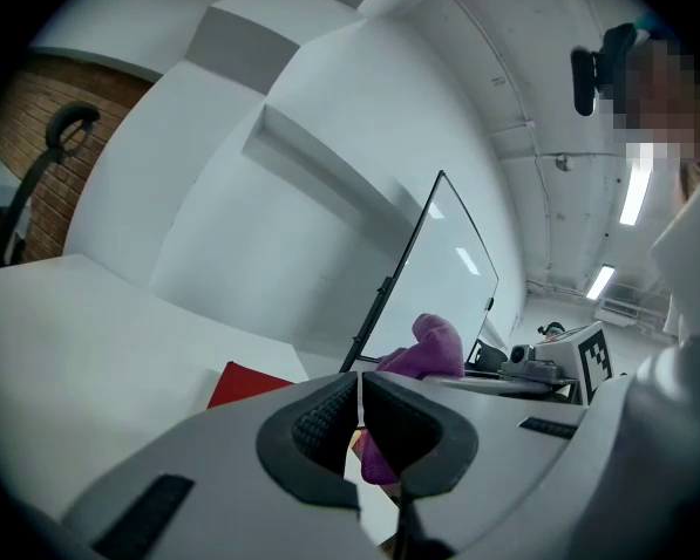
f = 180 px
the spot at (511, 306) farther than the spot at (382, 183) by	1785 millimeters
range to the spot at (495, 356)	762 millimeters
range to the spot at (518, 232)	2099 millimeters
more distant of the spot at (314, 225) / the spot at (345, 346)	the spot at (345, 346)
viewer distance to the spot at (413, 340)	766 millimeters
